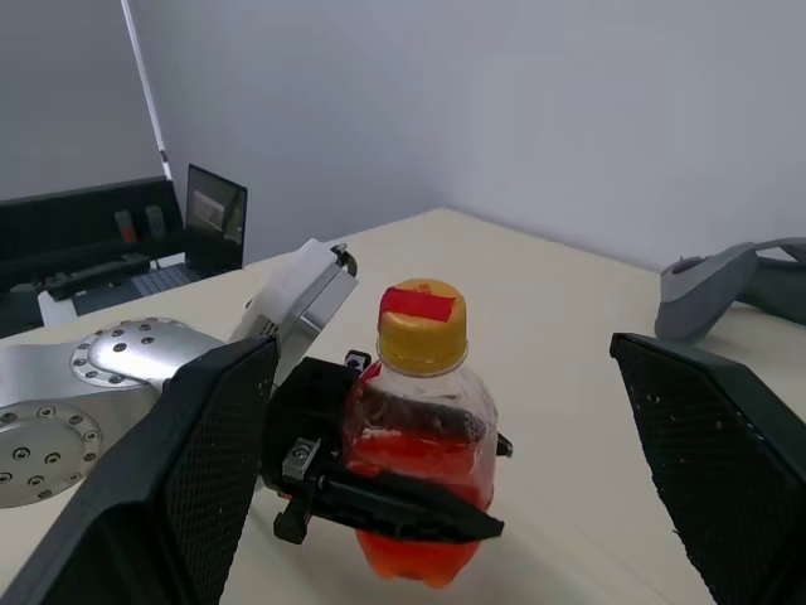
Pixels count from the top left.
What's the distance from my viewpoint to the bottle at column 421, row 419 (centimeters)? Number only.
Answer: 17.9
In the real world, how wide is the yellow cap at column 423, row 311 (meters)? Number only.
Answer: 0.029
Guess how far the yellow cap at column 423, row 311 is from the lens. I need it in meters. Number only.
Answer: 0.163
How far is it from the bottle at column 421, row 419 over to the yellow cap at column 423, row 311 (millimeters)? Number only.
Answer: 42
